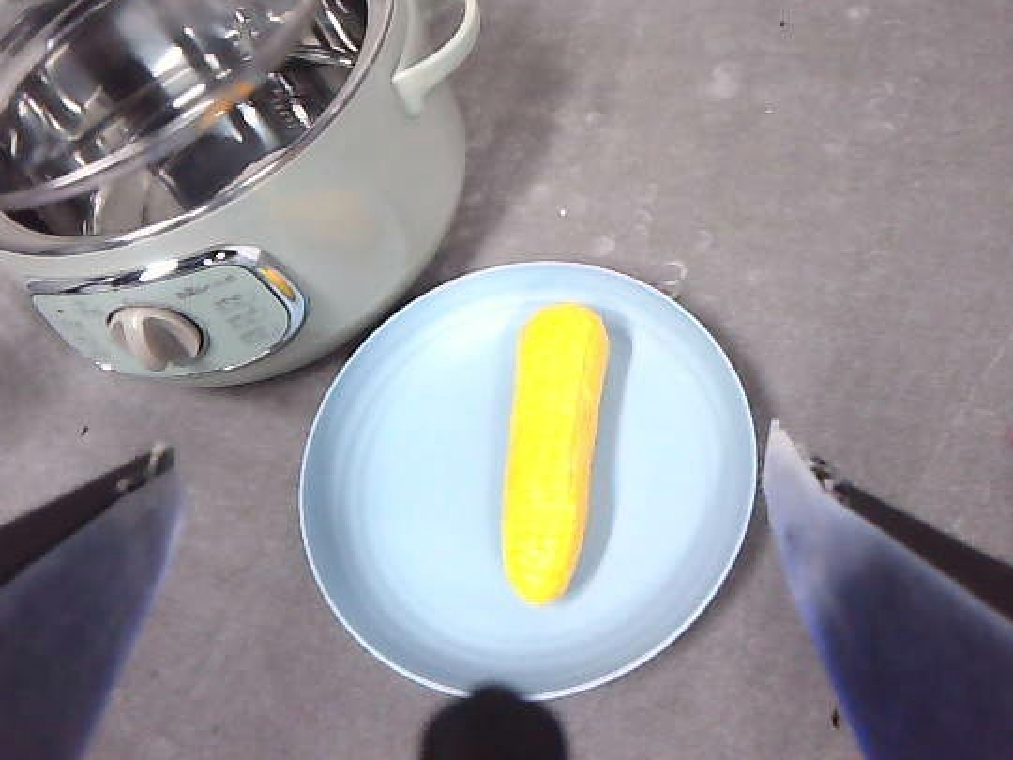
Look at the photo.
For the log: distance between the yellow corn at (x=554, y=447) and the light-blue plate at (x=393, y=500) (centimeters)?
Approximately 8.5 centimeters.

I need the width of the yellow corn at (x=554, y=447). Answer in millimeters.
Approximately 35 millimeters.

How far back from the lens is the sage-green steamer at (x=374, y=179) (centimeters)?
Approximately 38.0 centimeters.

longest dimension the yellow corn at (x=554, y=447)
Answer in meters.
Approximately 0.132 meters.

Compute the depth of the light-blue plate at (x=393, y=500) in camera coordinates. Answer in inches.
Approximately 15.3 inches.

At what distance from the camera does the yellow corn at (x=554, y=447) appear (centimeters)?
Approximately 35.1 centimeters.

